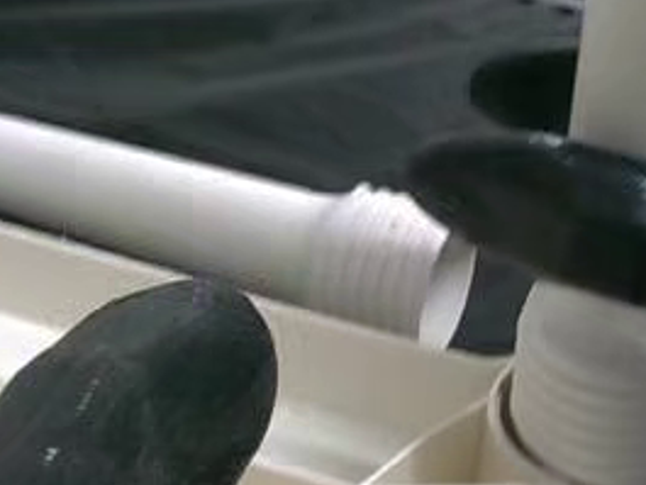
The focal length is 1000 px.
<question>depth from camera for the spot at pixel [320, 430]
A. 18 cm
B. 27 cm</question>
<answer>B.</answer>
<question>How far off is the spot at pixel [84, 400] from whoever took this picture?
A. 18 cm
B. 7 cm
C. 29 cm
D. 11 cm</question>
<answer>B.</answer>
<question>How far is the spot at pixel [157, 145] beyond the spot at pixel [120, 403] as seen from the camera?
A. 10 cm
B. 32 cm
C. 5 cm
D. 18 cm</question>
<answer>B.</answer>
